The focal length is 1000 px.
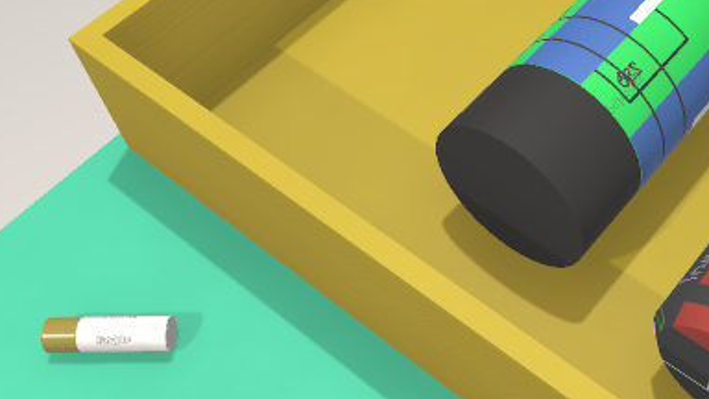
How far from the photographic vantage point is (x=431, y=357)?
391 millimetres

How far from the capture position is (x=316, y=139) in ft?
1.577

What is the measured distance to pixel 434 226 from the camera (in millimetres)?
444

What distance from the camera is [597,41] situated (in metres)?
0.391

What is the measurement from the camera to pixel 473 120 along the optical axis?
38.4cm

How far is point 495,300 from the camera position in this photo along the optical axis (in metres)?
0.419

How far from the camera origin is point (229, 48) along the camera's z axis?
49.6 cm

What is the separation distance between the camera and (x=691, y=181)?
43.6 centimetres

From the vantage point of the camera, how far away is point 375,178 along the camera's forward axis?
463 mm
